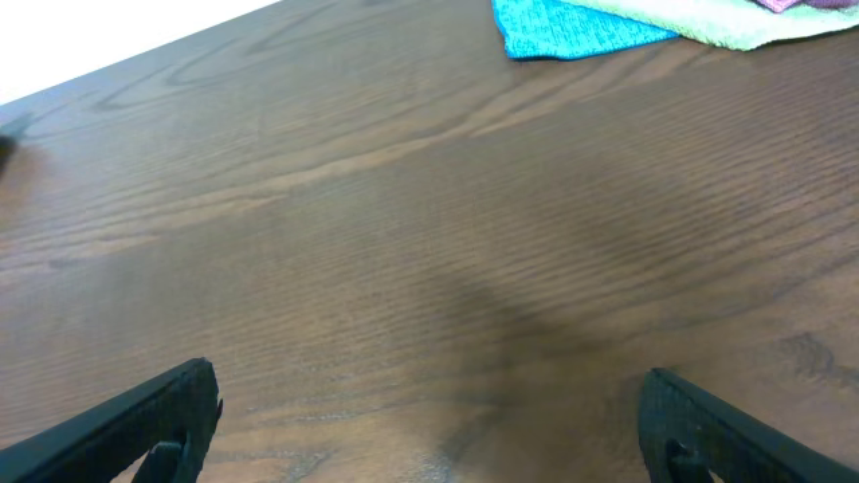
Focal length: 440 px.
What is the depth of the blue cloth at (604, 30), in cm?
32.2
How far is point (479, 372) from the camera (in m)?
0.21
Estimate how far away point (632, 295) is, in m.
0.21
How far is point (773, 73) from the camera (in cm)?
26.3
